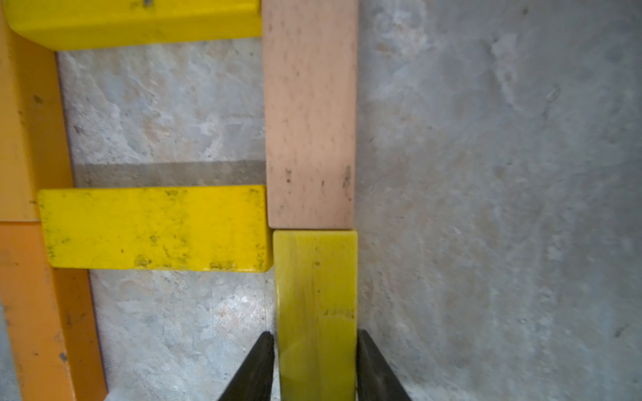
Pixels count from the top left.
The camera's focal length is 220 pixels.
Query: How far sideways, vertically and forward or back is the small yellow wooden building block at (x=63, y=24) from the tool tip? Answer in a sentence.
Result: The hand-frame displacement from the fingertips to the small yellow wooden building block at (x=63, y=24) is 9 centimeters left, 11 centimeters up and 3 centimeters forward.
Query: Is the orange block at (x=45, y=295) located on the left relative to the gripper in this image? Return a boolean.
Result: True
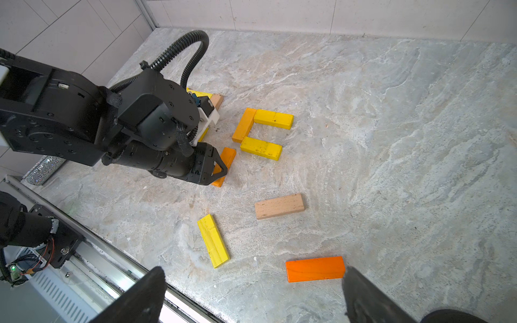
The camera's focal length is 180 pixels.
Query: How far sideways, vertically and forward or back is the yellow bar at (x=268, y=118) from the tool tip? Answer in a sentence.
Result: The hand-frame displacement from the fingertips to the yellow bar at (x=268, y=118) is 4 centimeters right, 0 centimeters up and 37 centimeters forward.
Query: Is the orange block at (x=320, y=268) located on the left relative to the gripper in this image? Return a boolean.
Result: False
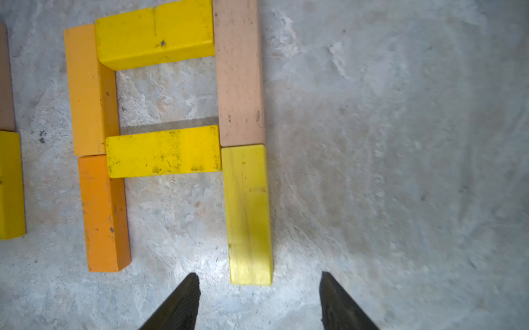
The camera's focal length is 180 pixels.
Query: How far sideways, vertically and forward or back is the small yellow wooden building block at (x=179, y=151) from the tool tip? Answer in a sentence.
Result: The hand-frame displacement from the fingertips to the small yellow wooden building block at (x=179, y=151) is 6 centimeters left, 4 centimeters up and 6 centimeters forward.
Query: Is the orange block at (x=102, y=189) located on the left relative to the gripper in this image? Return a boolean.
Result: True
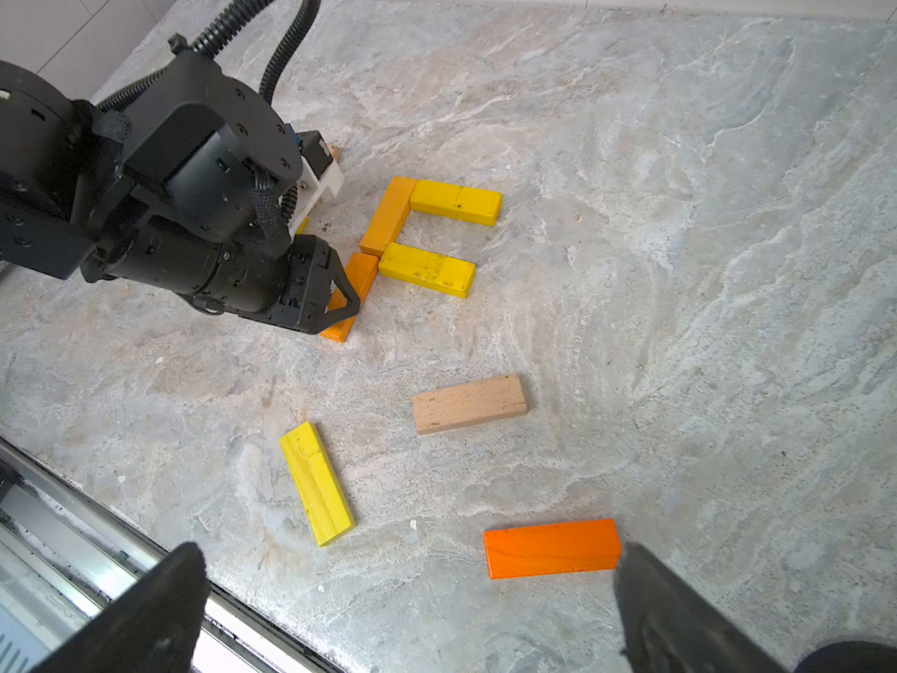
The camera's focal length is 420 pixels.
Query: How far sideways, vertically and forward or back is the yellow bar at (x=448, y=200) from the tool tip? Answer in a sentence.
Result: The hand-frame displacement from the fingertips to the yellow bar at (x=448, y=200) is 4 centimeters right, 0 centimeters up and 37 centimeters forward.
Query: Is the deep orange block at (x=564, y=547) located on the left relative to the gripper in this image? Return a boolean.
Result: False
